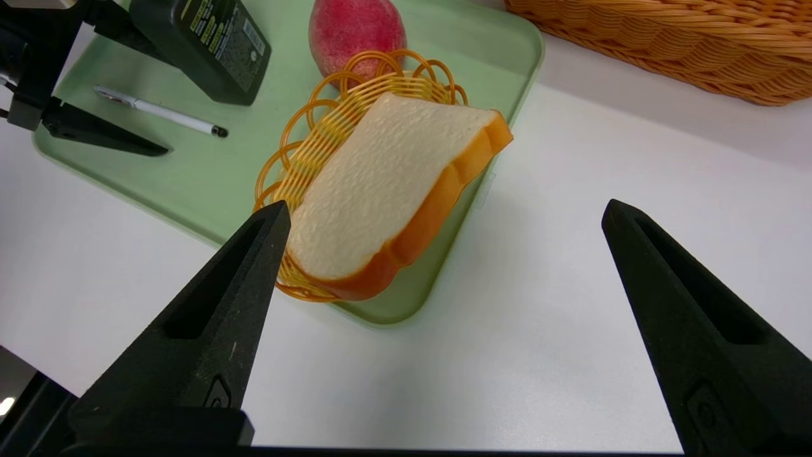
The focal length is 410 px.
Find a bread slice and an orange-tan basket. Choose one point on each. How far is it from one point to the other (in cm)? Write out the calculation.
Bread slice: at (421, 145), depth: about 23.7 cm
Orange-tan basket: at (728, 45), depth: about 24.3 cm
Gap across the image: about 19.4 cm
Depth gap = 24.3 - 23.7 = 0.6 cm
Straight-line distance = sqrt(gap across the image^2 + depth gap^2) = sqrt(19.4^2 + 0.6^2) = 19.4 cm
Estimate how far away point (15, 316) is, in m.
0.324
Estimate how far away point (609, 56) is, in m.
0.324
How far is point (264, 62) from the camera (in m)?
0.350
